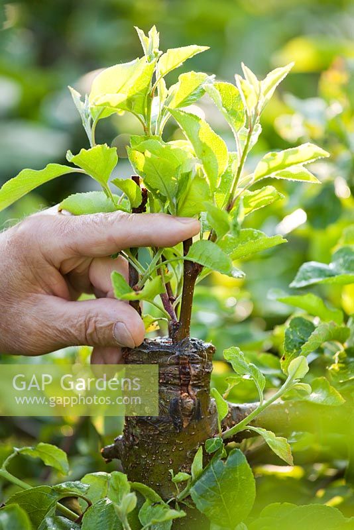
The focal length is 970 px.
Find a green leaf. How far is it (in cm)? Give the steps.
Position in the image: (204, 144)
Edge pixels: (182, 110), (221, 174)
Size in pixels = √((221 − 182)² + (174 − 110)²) = 75 px
Real size ≈ 4.3 cm
Distance from the camera = focal length × real size ÷ size in pixels = 970 × 4.3 ÷ 75 = 55.6 cm
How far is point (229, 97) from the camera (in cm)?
57.0
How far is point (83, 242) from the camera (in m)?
0.609
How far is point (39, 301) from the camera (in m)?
0.677
